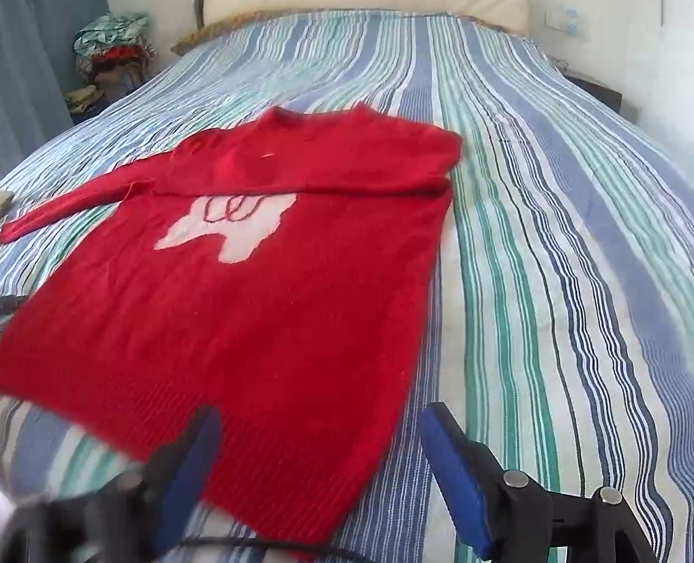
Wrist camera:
camera to the spot at pixel <131, 65> distance pls
Use a full sentence.
The image puts the spot at pixel <131, 65> at a depth of 1549 millimeters.
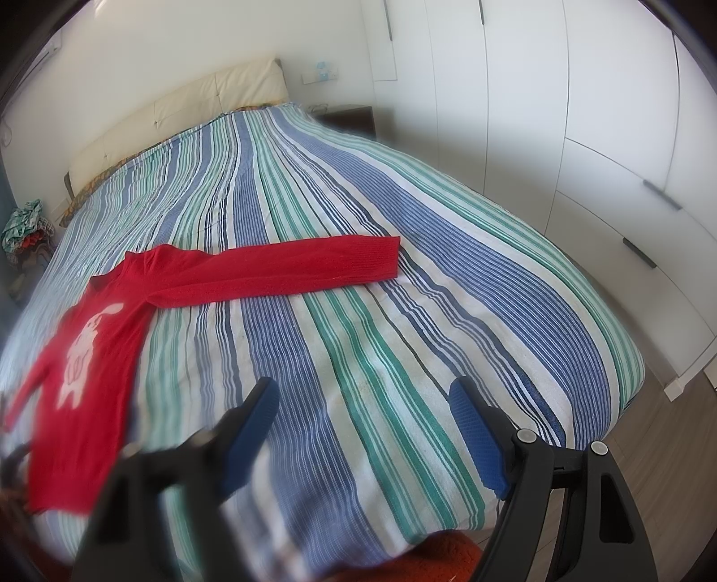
camera to the spot at pixel <269, 169> distance pls
Use a full sentence.
The image puts the spot at pixel <269, 169> at a depth of 591 millimeters.
